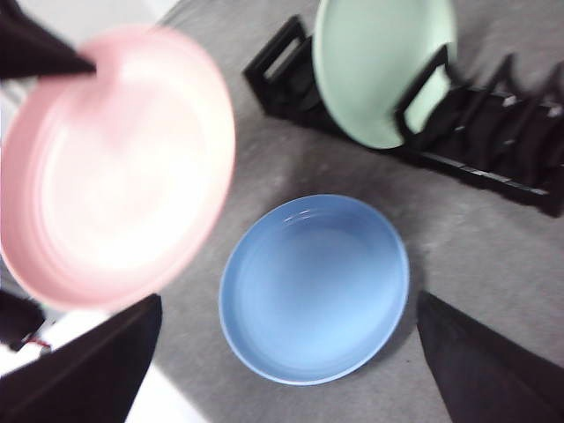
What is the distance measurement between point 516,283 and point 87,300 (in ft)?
1.137

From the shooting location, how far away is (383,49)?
1.435 ft

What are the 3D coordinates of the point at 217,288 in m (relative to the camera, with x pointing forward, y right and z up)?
(0.465, -0.084, -0.092)

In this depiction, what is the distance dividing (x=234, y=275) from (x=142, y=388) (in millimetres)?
156

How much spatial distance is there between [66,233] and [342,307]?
0.249m

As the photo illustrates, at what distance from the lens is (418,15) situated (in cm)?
44.9

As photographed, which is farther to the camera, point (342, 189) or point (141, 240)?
point (342, 189)

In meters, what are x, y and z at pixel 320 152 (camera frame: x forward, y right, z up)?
(0.518, 0.041, 0.075)

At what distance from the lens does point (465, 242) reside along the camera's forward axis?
1.275 feet

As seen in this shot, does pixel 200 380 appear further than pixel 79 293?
Yes

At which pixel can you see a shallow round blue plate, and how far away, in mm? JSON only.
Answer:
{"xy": [313, 286], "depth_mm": 413}

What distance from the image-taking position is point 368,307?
37.9cm

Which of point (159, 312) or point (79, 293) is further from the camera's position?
point (79, 293)

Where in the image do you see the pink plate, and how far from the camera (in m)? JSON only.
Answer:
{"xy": [115, 166], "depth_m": 0.298}

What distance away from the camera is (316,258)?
42.8 centimetres

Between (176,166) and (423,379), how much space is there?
269 millimetres

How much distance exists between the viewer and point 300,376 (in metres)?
0.360

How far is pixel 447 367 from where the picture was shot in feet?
0.337

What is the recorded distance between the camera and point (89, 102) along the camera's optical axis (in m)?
0.303
